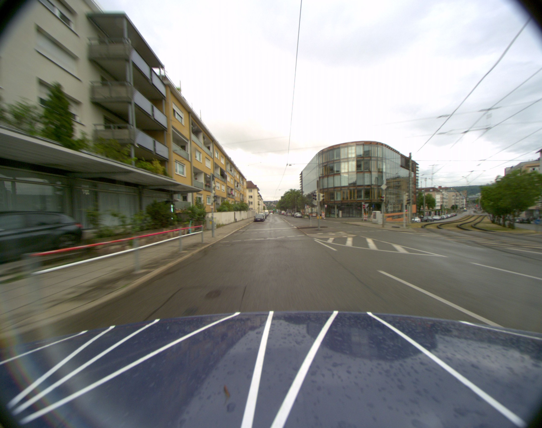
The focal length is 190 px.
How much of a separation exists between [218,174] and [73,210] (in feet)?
87.4

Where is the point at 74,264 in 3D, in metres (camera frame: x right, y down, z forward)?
(-5.94, 1.44, 5.73)

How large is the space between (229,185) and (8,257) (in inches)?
1529

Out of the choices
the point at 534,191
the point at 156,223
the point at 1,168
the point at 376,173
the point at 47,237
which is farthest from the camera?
the point at 376,173

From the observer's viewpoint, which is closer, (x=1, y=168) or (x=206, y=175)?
(x=1, y=168)

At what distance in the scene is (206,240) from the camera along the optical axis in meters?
12.1

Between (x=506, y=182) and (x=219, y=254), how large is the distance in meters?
31.5

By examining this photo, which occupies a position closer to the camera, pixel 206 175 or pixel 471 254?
pixel 471 254

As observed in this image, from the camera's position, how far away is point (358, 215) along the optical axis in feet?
145

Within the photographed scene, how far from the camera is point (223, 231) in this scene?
1731 cm

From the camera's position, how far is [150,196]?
14.7m

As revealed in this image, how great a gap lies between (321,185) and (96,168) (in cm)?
4603

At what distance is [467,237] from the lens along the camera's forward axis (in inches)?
471

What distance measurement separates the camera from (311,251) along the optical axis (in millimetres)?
7922

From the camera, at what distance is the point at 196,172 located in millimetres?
26708

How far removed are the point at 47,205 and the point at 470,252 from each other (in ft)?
55.9

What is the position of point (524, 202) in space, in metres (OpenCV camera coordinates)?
(27.66, -1.51, 20.86)

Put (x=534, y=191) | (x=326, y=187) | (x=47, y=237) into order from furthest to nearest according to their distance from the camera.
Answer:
(x=326, y=187), (x=534, y=191), (x=47, y=237)

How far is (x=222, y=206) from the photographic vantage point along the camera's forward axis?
94.9 feet

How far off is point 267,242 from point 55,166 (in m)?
8.82

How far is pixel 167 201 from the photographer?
17.2 meters

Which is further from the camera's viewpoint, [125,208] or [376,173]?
[376,173]

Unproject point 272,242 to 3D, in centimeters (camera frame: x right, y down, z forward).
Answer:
(4, 151, 1066)
